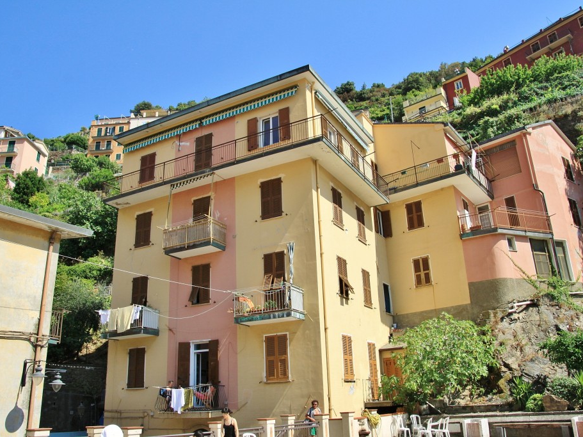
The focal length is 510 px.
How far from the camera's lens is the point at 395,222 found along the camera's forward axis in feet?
81.5

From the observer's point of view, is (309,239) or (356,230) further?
(356,230)

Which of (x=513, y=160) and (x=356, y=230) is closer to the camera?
(x=356, y=230)

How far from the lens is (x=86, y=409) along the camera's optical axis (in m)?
24.0

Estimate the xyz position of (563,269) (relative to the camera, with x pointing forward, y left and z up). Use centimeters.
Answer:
(2393, -1291, -243)

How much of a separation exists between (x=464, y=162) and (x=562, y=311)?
25.7ft

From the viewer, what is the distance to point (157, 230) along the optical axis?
871 inches

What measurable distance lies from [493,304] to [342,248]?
711 centimetres

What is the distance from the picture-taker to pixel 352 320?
19.4m

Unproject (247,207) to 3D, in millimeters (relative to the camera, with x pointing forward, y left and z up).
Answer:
(20135, 1732, 434)

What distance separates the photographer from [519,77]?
46.0 meters

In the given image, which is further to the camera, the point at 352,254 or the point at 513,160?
the point at 513,160

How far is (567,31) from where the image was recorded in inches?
2045

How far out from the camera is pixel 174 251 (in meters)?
20.1

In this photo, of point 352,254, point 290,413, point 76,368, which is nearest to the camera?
point 290,413

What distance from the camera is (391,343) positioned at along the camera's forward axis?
2187 centimetres

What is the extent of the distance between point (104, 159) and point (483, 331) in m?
63.5

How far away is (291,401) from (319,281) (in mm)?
4116

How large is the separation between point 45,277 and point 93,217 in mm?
24121

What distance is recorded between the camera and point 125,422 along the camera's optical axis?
19616mm

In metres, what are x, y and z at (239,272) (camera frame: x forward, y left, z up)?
(19.34, 1.98, -2.08)

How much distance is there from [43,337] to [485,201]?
21.5 meters

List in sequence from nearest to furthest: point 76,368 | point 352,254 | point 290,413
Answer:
point 290,413
point 352,254
point 76,368
